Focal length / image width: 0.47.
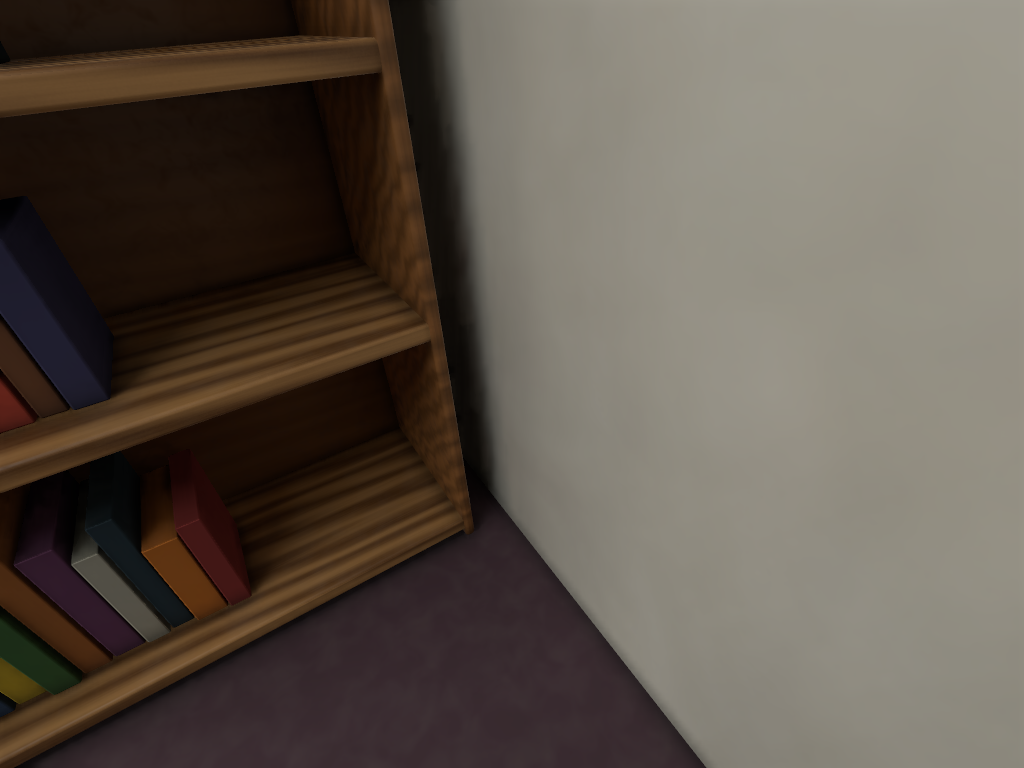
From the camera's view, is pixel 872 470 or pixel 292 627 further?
pixel 292 627

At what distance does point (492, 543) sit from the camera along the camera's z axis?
3.197 feet

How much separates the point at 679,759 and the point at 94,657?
0.867 metres

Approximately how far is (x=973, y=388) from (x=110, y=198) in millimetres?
955

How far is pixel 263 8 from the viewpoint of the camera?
0.695m

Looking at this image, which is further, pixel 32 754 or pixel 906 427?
pixel 32 754

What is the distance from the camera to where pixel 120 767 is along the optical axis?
0.713 meters

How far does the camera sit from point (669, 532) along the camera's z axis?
546 mm

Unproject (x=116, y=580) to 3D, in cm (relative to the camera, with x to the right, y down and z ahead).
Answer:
(-56.4, 28.0, 71.9)

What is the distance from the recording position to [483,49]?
519 millimetres

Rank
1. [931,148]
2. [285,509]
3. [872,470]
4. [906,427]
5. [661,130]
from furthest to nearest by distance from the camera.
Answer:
[285,509] > [661,130] > [872,470] > [906,427] > [931,148]

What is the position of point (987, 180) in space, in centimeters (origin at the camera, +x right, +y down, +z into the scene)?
(21.3, -9.1, 22.6)

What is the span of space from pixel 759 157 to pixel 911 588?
29.4 centimetres

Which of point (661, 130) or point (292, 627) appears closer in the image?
point (661, 130)

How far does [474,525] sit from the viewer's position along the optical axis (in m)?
1.011

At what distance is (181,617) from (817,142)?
1023 mm

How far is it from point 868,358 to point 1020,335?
6.9 cm

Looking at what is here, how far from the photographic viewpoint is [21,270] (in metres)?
0.502

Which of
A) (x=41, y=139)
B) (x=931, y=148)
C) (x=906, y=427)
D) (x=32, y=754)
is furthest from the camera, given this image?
(x=32, y=754)

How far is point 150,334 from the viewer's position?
72.4 cm

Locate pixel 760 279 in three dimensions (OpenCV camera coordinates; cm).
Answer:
(16.8, -7.1, 34.1)

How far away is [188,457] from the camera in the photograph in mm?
838

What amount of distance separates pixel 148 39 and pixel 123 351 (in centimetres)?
40.7
